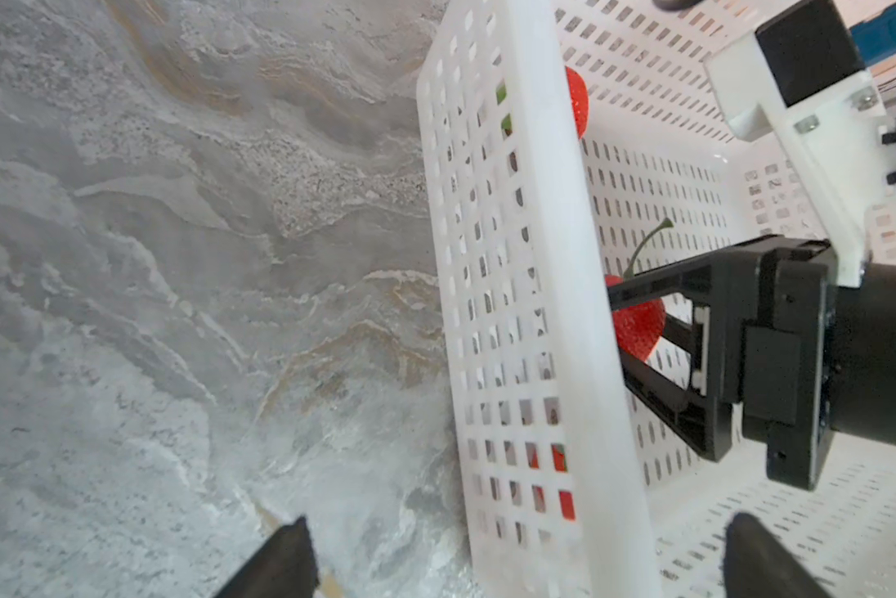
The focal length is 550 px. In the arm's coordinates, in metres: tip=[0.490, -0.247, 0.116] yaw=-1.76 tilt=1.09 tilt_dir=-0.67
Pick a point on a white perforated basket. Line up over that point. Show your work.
White perforated basket: at (599, 512)
Where the gripper would land: (297, 525)
Offset right in the image ~ 0.020 m
Offset up in the image ~ 0.004 m
Image right, in the arm's axes = (cos(yaw), sin(yaw)) = (cos(-1.76), sin(-1.76)) = (-0.188, -0.982)
Image up, in the arm's axes = (-sin(yaw), cos(yaw)) = (0.982, -0.188)
Move = offset right * image right + offset up * image up = 0.020 * (-0.188, -0.982) + 0.004 * (0.982, -0.188) = (0.000, -0.020) m
Goal = tip + move = (0.490, -0.247) + (0.000, -0.020) = (0.490, -0.267) m
Length of the move = sqrt(0.000**2 + (-0.020)**2) = 0.02000 m
Lined up before moving (within 0.02 m)? 0.02000 >= 0.02, so no
